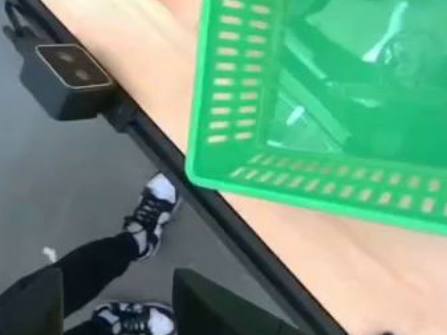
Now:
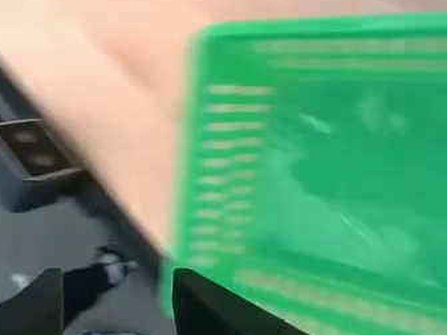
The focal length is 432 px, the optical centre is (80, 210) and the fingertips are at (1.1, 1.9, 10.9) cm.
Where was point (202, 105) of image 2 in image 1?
out of view
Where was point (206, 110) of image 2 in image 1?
[219, 2]
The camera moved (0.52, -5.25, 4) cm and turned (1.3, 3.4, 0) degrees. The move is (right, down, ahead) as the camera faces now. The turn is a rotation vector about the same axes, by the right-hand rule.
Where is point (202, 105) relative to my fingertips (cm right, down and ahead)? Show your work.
In image 1: out of view, so can't triangulate
Depth ≈ 15.5 cm
Right of the camera = (x - centre x) · depth / focal length = (202 - 80) · 15.5 / 432 = 4.4 cm
Down from the camera = (y - centre y) · depth / focal length = (105 - 210) · 15.5 / 432 = -3.8 cm
Offset = (right, down, depth) - fingertips = (4.4, -3.8, 15.5) - (1.1, 1.9, 10.9) = (3.3, -5.7, 4.6) cm
Between the fingers? no
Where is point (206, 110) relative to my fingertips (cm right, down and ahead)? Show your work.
In image 1: (219, 2)
Lens distortion: small
With the camera's turn undone = (219, 2) rotated by (-1.3, -3.4, 0) degrees = (190, 17)
Shift in y = 17 - 110 = -93 px
Pixels from centre = 17 - 210 = -193 px
Depth = (focal length · move down - pixels from centre · move ahead) / shift = (432 · (-5.25) - (-193) · 4) / (-93) = (-2268 - (-772)) / (-93) = -1496 / (-93) = 16.1 cm
Right of the camera = (x - centre x) · depth / focal length = (206 - 80) · 16.1 / 432 = 4.7 cm
Down from the camera = (y - centre y) · depth / focal length = (110 - 210) · 16.1 / 432 = -3.7 cm
Offset = (right, down, depth) - fingertips = (4.7, -3.7, 16.1) - (1.1, 1.9, 10.9) = (3.6, -5.6, 5.2) cm
Between the fingers? no
